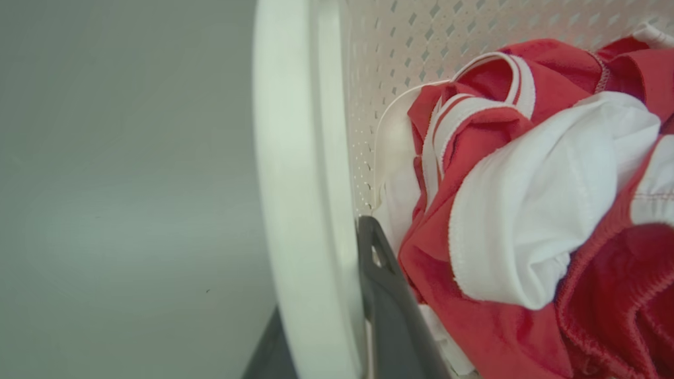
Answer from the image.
What's the z-distance of the surface at <489, 39> from the camera in cm?
=> Approx. 18.8 centimeters.
What's the as-the-crow-flies distance from the surface at <489, 39> to the surface at <561, 92> in cm?
=> Approx. 5.1 centimeters.
How far away from the viewer does the surface at <530, 210> sit in cm?
=> Approx. 11.7 centimeters.
So how far is the surface at <530, 210> from the surface at <392, 100> in cm?
=> Approx. 10.7 centimeters.
